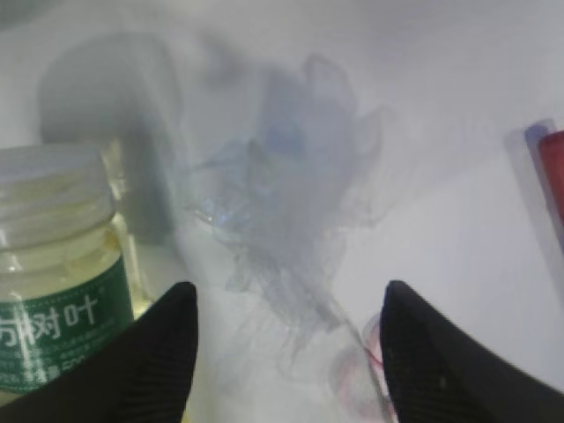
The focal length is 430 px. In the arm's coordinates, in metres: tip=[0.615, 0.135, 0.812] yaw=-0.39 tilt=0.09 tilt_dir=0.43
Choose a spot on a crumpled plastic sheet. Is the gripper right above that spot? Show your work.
Crumpled plastic sheet: at (282, 202)
Going straight down, the gripper lands at: (282, 246)
Gap right in the picture ≈ 0.000 m
Gap up in the picture ≈ 0.017 m
Picture right, in the arm's axes = (cos(yaw), sin(yaw)) = (cos(-0.39), sin(-0.39)) = (0.925, -0.380)
Picture up, in the arm's axes = (-sin(yaw), cos(yaw)) = (0.380, 0.925)
Move = gap right · picture right + gap up · picture up = 0.000 · (0.925, -0.380) + 0.017 · (0.380, 0.925) = (0.006, 0.016) m
New position = tip + move = (0.615, 0.135) + (0.006, 0.016) = (0.621, 0.151) m
Length of the move = √(0.006² + 0.016²) = 0.017 m
Lined up (within 0.02 m)? 0.017 < 0.02, so yes
